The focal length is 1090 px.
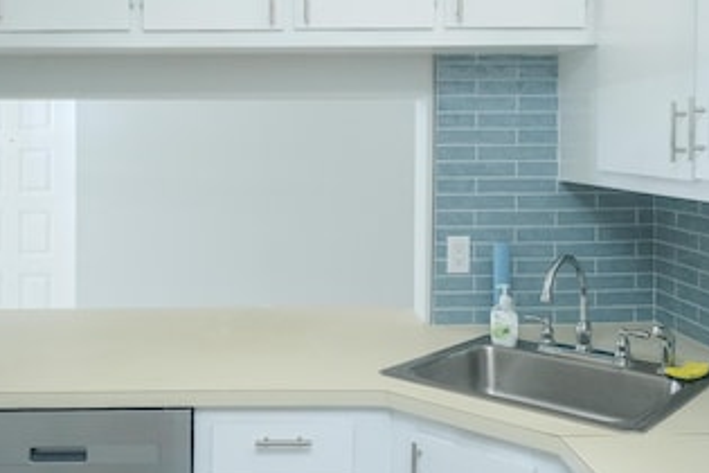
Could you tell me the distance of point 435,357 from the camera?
2654 mm

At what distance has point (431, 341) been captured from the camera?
113 inches

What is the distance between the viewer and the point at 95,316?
321 cm

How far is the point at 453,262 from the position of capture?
304cm

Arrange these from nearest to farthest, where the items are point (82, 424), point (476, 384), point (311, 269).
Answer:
point (82, 424) < point (476, 384) < point (311, 269)

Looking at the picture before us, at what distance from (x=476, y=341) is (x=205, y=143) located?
2.26 meters

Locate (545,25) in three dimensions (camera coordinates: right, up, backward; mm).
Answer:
(473, 518, -2697)

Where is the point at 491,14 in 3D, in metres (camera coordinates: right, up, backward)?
(0.34, 0.55, -2.71)

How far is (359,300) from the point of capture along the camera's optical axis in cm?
465

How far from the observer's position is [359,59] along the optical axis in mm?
3029

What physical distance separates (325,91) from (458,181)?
45cm

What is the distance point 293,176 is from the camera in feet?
15.4

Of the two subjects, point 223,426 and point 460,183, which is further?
point 460,183

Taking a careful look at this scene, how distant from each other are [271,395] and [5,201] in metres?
3.17

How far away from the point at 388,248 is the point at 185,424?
2.39 metres

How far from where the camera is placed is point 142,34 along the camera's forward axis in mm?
2700

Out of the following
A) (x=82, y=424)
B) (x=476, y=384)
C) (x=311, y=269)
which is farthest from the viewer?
(x=311, y=269)

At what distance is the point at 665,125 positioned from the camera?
220 cm

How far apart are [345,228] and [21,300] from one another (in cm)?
162

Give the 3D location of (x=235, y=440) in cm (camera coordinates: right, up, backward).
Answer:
(-26, -45, -237)

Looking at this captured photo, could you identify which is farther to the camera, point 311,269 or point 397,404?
point 311,269

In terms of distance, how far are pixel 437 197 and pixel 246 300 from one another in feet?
6.08
